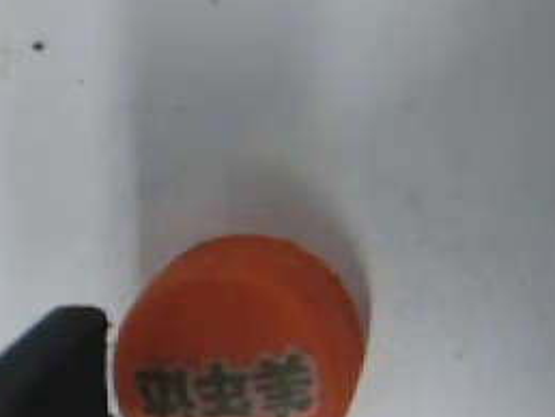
The camera is separated from the cap @ [239, 360] by 0.124 m.
From the viewpoint of this photo, the point at [166, 78] is 0.129 m away.
The distance from the camera to the point at [476, 293] comes out to 0.127 m.
Seen from the camera, the point at [480, 157] lies at a depth of 0.121 m.
The estimated depth of the point at [130, 69] from the camera is 0.130 m.
The actual distance between the cap @ [239, 360] and the point at [480, 157] is close to 0.036 m.
The actual distance between the point at [130, 69] and the point at [166, 78] is close to 0.005 m.
